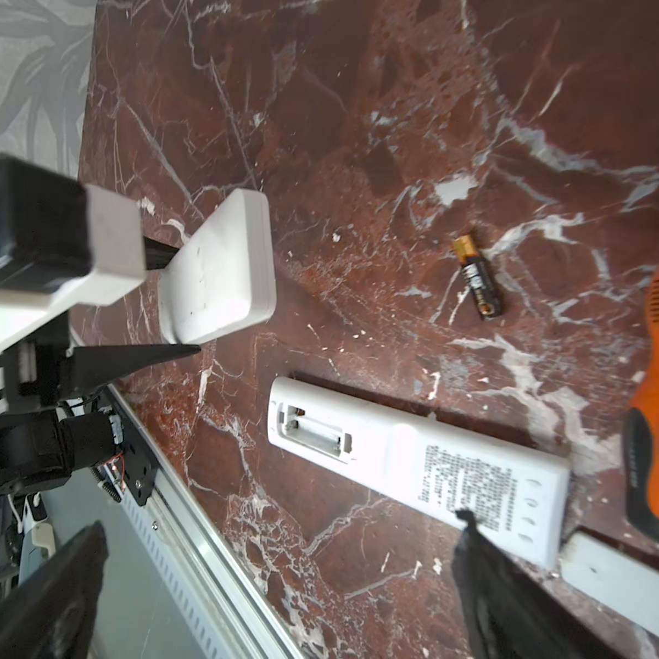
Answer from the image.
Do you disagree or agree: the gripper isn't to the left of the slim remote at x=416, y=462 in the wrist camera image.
disagree
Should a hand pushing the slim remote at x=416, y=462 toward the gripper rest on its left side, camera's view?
no
